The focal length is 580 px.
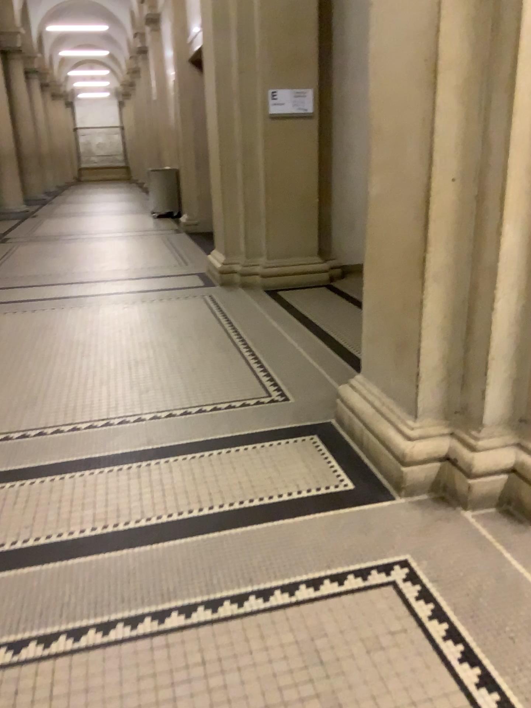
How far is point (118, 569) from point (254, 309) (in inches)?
126

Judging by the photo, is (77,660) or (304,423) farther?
(304,423)

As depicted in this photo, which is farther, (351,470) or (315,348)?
(315,348)

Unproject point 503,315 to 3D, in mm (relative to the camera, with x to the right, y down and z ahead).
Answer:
(821, -106, 2006)

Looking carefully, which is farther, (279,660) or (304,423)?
(304,423)

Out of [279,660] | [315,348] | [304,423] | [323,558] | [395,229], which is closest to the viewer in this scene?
[279,660]

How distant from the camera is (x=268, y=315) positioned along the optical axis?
4766 millimetres

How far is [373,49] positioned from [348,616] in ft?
6.25

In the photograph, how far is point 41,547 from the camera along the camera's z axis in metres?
2.05

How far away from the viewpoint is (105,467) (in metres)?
2.59

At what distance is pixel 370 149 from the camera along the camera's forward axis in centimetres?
222

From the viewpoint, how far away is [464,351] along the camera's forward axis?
2.15m

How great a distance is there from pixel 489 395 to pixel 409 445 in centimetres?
35

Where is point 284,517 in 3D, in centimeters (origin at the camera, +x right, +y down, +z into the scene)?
(8, 64, 219)

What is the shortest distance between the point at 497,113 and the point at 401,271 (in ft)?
2.11

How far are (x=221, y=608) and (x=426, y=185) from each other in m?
1.56

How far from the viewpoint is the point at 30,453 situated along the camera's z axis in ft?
8.98

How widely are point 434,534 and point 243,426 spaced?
3.79 feet

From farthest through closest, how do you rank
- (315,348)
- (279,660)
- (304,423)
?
1. (315,348)
2. (304,423)
3. (279,660)

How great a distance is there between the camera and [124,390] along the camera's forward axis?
3436 mm

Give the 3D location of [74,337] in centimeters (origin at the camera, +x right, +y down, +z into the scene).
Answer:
(-144, -7, 442)

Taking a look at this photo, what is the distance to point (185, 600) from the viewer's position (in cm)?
179

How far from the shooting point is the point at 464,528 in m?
2.09
